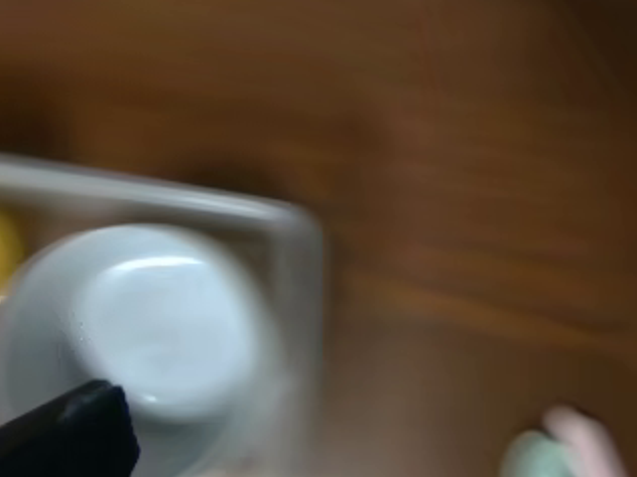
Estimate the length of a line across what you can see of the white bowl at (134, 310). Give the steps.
Real size ~ 12.8 cm
Edges: (17, 280), (254, 413)
Size in pixels = sqrt((254 - 17)**2 + (413 - 280)**2) = 272 px
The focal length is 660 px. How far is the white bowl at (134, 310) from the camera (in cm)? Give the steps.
Depth = focal length * real size / size in pixels = 660 * 12.8 / 272 = 31.1 cm
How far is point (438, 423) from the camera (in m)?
0.357
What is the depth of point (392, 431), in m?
0.356
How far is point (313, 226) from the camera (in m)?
0.362
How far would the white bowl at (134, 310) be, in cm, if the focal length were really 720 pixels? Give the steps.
Depth = focal length * real size / size in pixels = 720 * 12.8 / 272 = 33.9 cm
